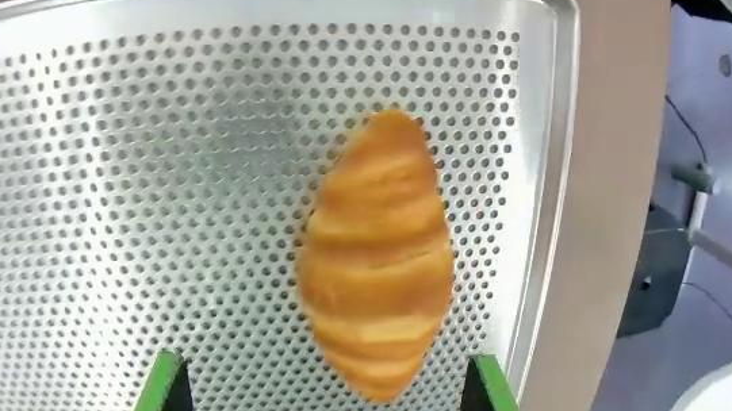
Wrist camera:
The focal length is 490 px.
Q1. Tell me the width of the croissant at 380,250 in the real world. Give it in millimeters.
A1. around 68 millimeters

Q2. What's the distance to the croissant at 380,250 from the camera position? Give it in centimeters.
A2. around 19.5 centimeters

